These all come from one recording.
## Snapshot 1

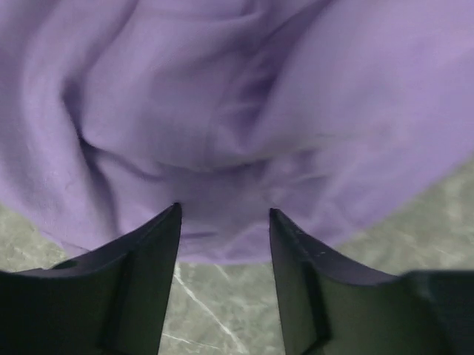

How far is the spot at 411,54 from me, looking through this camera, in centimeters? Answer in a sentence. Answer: From the look of it, the spot at 411,54 is 15 centimeters from the camera.
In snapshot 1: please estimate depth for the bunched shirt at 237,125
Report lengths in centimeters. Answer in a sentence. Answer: The distance from the camera to the bunched shirt at 237,125 is 15 centimeters.
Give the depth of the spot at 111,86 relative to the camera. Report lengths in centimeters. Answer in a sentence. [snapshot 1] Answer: Along the camera's viewing axis, the spot at 111,86 is 13 centimeters out.
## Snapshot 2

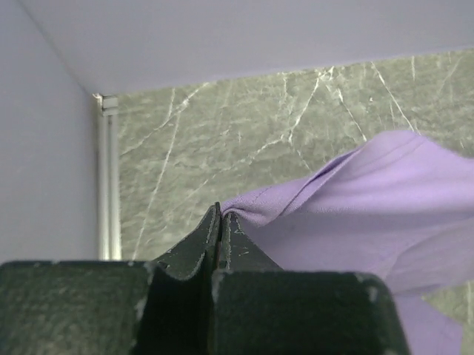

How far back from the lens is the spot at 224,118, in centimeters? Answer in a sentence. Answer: The spot at 224,118 has a depth from the camera of 56 centimeters.
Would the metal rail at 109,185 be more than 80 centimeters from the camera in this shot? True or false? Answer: False.
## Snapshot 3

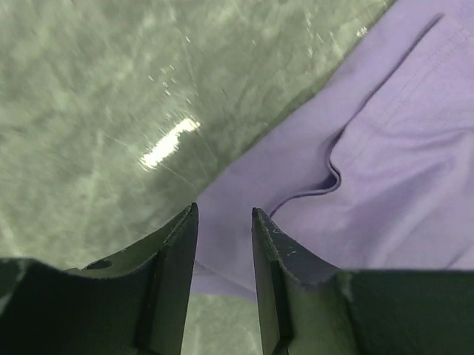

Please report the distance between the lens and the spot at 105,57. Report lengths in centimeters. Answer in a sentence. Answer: The distance from the camera to the spot at 105,57 is 17 centimeters.
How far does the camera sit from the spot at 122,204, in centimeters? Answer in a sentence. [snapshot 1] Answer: From where the picture was taken, the spot at 122,204 is about 16 centimeters away.
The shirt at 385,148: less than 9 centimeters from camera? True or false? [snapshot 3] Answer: False.
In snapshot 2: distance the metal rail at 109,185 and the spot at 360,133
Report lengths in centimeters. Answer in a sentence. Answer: A straight line from the metal rail at 109,185 to the spot at 360,133 would be 48 centimeters long.
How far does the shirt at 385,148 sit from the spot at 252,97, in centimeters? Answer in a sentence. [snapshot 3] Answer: The vector from the spot at 252,97 to the shirt at 385,148 has a length of 9 centimeters.
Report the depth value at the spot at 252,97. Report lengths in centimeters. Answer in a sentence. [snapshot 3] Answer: The image puts the spot at 252,97 at a depth of 18 centimeters.
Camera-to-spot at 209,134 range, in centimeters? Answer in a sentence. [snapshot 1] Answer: The distance from the camera to the spot at 209,134 is 14 centimeters.
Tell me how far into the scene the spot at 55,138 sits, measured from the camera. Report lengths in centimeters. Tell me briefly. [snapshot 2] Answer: The camera depth at the spot at 55,138 is 43 centimeters.
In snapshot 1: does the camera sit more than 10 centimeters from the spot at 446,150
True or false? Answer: True.
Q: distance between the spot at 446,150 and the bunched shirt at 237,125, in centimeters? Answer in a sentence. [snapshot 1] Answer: The straight-line distance between the spot at 446,150 and the bunched shirt at 237,125 is 14 centimeters.
